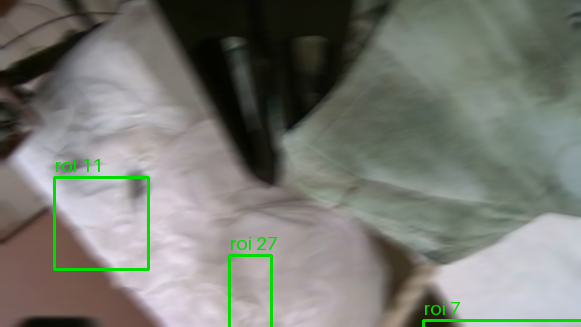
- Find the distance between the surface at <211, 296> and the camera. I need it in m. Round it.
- About 1.3 meters
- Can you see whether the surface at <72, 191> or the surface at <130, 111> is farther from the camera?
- The surface at <72, 191>
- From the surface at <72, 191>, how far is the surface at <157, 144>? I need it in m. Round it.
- About 0.5 meters
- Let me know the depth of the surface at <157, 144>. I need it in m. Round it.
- About 1.2 meters
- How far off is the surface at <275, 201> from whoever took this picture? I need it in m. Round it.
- About 1.3 meters
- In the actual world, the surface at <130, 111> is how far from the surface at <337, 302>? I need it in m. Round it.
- About 0.8 meters
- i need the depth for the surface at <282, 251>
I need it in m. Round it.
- About 1.3 meters
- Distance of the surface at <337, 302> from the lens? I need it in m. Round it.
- About 1.3 meters
